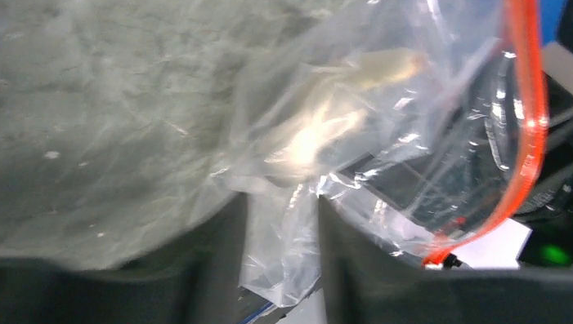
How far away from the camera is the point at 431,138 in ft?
0.591

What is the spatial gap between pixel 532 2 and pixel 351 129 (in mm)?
94

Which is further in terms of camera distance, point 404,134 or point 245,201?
point 404,134

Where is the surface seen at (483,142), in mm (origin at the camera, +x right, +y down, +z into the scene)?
(100, -10, 175)

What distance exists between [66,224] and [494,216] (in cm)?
19.8

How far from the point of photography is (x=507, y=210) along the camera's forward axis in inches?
7.16

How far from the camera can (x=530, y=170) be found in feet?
0.539

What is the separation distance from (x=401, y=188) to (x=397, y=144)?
0.095 ft

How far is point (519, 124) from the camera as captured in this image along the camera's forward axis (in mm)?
161

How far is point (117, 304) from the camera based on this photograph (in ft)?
0.155

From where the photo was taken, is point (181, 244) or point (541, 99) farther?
point (541, 99)

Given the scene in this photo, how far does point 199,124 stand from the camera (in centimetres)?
15.2

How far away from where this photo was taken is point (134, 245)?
0.522 ft

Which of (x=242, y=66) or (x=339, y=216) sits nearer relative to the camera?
(x=339, y=216)

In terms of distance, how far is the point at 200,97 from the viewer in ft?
0.473

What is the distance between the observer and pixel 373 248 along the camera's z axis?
0.287 ft

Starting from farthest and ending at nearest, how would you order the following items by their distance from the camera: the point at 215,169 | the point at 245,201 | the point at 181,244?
the point at 215,169 > the point at 245,201 > the point at 181,244

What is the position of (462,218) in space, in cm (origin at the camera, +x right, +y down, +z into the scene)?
(9.8, 3.1, 19.3)

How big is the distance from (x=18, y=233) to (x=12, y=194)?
0.016m

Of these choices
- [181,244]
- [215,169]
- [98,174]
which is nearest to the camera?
[181,244]

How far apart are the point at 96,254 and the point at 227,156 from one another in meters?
0.071

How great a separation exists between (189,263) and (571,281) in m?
0.065

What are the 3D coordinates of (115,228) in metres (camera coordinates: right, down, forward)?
(-0.069, 0.027, 0.144)
